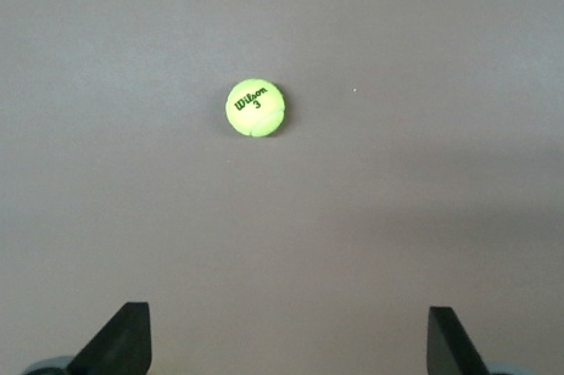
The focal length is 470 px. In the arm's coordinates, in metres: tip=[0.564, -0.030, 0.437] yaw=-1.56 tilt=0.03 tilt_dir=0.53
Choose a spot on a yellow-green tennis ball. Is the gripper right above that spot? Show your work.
Yellow-green tennis ball: at (255, 104)
Going straight down, the gripper lands at: (317, 182)
Offset right in the picture ≈ -0.067 m
Offset up in the picture ≈ 0.098 m
Picture right, in the arm's axes = (cos(yaw), sin(yaw)) = (cos(-1.56), sin(-1.56)) = (0.011, -1.000)
Picture up, in the arm's axes = (-sin(yaw), cos(yaw)) = (1.000, 0.011)
Move = offset right × picture right + offset up × picture up = -0.067 × (0.011, -1.000) + 0.098 × (1.000, 0.011) = (0.097, 0.068) m
New position = tip + move = (0.564, -0.030) + (0.097, 0.068) = (0.661, 0.038) m
Distance to move = √(0.097² + 0.068²) = 0.118 m
Lined up (within 0.02 m)? 0.118 ≥ 0.02, so no
